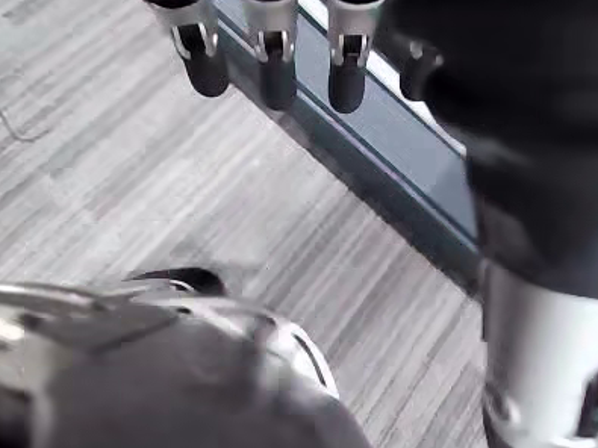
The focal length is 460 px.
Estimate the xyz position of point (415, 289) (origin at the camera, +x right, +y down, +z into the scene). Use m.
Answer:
(0.165, 0.092, 0.637)

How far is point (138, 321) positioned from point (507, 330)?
0.17 meters

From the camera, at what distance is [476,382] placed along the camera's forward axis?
0.62 meters

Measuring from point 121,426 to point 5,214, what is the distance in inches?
20.28

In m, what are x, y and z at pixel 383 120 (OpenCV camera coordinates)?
(0.101, -0.123, 0.532)

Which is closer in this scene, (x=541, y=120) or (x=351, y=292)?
(x=541, y=120)

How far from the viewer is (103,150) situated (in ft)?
1.97

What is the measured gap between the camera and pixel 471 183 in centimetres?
7.8

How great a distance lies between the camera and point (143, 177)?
601 millimetres

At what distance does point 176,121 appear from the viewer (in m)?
0.62

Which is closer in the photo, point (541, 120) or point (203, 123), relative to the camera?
point (541, 120)

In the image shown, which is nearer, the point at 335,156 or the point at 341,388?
the point at 341,388

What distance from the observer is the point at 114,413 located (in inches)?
5.84

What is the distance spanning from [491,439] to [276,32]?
0.14 meters

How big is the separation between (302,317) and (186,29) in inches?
19.47

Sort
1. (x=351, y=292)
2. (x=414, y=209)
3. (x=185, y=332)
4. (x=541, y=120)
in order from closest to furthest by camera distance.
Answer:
(x=541, y=120) → (x=185, y=332) → (x=414, y=209) → (x=351, y=292)

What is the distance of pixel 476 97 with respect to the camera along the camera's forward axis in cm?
6.5

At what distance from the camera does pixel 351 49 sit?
6.21 inches

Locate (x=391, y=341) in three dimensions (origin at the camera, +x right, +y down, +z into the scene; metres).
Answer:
(0.125, 0.157, 0.614)

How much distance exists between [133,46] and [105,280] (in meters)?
0.32

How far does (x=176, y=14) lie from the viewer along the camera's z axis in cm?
13.2

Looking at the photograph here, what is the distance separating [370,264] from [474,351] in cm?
19.2

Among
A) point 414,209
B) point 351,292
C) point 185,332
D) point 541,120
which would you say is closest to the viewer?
point 541,120
